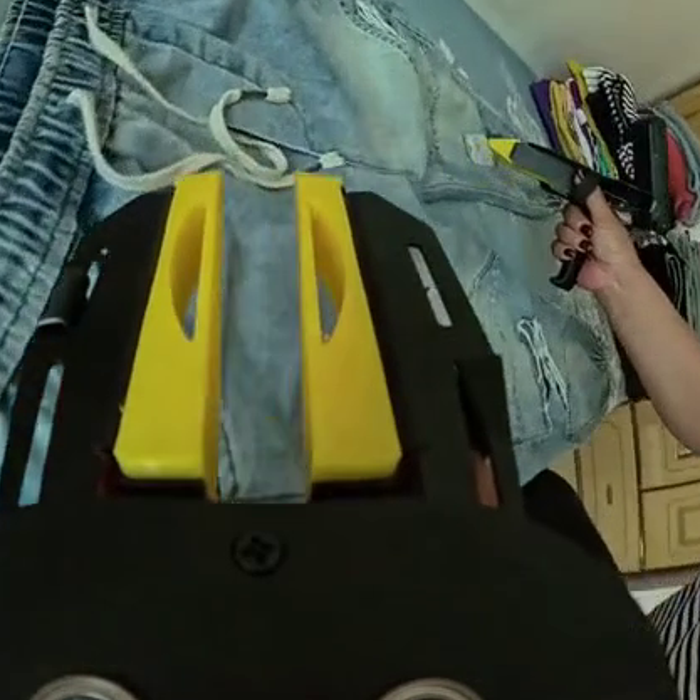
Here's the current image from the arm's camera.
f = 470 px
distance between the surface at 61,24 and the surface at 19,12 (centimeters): 3.5
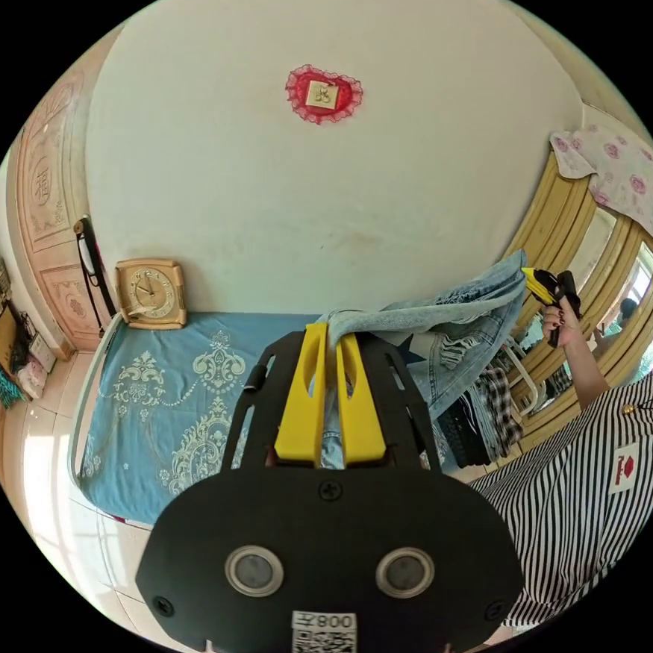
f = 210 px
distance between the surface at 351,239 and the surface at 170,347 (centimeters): 117.4
